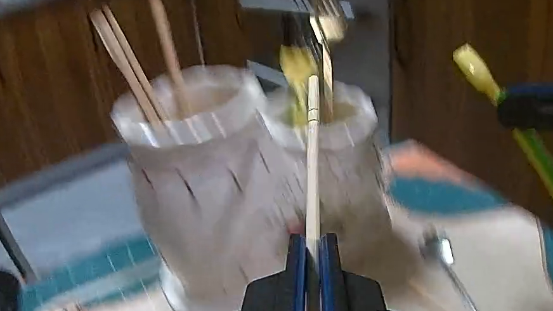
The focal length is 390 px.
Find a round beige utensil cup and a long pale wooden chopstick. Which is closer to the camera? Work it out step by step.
Round beige utensil cup: pixel (210, 173), depth ≈ 19.2 cm
Long pale wooden chopstick: pixel (129, 52), depth ≈ 21.4 cm
Compare the depths: 19.2 < 21.4
Answer: round beige utensil cup
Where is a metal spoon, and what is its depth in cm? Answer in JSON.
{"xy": [435, 247], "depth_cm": 29.7}
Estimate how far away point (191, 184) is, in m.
0.190
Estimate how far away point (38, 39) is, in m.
1.151
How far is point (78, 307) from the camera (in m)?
0.251
